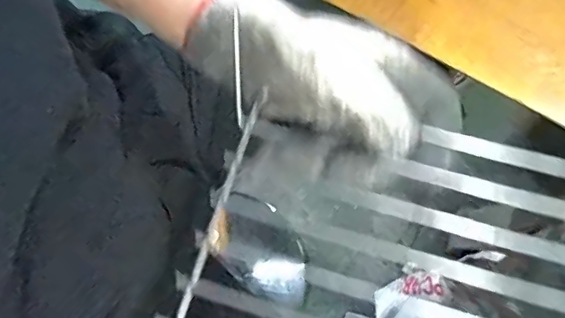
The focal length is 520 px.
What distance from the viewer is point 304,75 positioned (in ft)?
0.811

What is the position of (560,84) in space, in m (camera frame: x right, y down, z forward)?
(0.275, -0.073, 0.480)

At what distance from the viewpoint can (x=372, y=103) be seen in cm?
24.3

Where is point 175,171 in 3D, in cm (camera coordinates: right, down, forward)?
(-8.0, 0.7, 41.7)

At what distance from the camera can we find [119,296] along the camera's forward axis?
1.224ft

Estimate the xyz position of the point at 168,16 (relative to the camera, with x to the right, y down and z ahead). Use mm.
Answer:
(-64, -82, 300)

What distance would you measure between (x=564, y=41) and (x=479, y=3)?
0.094 metres

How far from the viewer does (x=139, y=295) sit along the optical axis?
1.296 ft

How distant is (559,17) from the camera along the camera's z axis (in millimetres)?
496

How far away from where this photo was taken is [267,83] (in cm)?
27.1

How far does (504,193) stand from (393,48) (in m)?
0.189

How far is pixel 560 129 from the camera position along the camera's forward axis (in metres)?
0.474

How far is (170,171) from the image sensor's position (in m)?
0.413

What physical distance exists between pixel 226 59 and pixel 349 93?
80 mm

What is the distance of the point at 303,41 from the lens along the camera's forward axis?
0.249m
